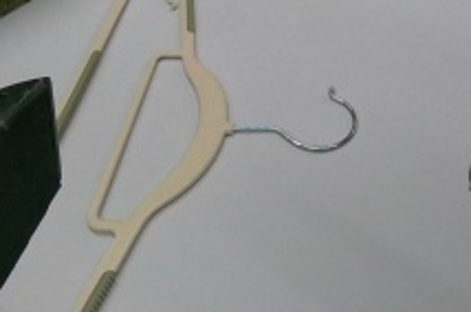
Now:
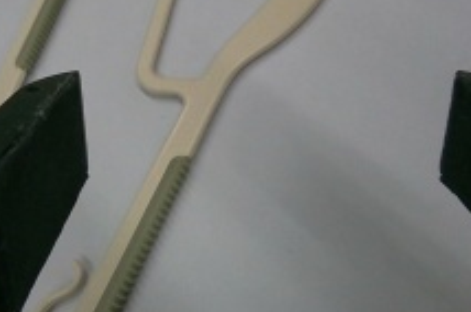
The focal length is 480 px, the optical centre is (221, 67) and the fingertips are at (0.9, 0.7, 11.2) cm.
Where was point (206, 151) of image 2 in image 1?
[126, 269]
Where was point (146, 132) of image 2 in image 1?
[88, 257]
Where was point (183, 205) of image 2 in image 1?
[110, 303]
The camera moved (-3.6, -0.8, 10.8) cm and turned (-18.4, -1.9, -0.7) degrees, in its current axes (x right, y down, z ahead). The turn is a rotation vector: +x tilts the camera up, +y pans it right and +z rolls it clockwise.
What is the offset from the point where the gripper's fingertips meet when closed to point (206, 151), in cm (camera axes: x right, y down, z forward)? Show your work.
Same point in image 1: (126, 269)
Lens distortion: small
With the camera's turn undone = (126, 269) rotated by (18.4, 1.9, 0.7) degrees = (148, 103)
Parallax in x = 148 - 206 = -58 px
Pixels from centre = 148 - 221 = -73 px
Depth = (focal length * move right - pixels from centre * move ahead) / parallax = (480 * (-3.6) - (-73) * 10.8) / (-58) = (-1728 - (-788.4)) / (-58) = -939.6 / (-58) = 16.2 cm
Right of the camera = (x - centre x) * depth / focal length = (206 - 221) * 16.2 / 480 = -0.5 cm
Down from the camera = (y - centre y) * depth / focal length = (151 - 67) * 16.2 / 480 = 2.8 cm
From the fingertips = (right, down, depth) - fingertips = (-0.5, 2.8, 16.2) - (0.9, 0.7, 11.2) = (-1.4, 2.1, 5.0) cm
Between the fingers? no
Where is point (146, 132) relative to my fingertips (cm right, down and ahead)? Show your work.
Same point in image 1: (88, 257)
Lens distortion: small
With the camera's turn undone = (88, 257) rotated by (18.4, 1.9, 0.7) degrees = (112, 92)
Parallax in y = 92 - 132 = -40 px
Pixels from centre = 92 - 67 = 25 px
Depth = (focal length * move down - pixels from centre * move ahead) / parallax = (480 * (-0.8) - 25 * 10.8) / (-40) = (-384 - 270) / (-40) = -654 / (-40) = 16.4 cm
Right of the camera = (x - centre x) * depth / focal length = (146 - 221) * 16.4 / 480 = -2.6 cm
Down from the camera = (y - centre y) * depth / focal length = (132 - 67) * 16.4 / 480 = 2.2 cm
From the fingertips = (right, down, depth) - fingertips = (-2.6, 2.2, 16.4) - (0.9, 0.7, 11.2) = (-3.5, 1.5, 5.2) cm
Between the fingers? no
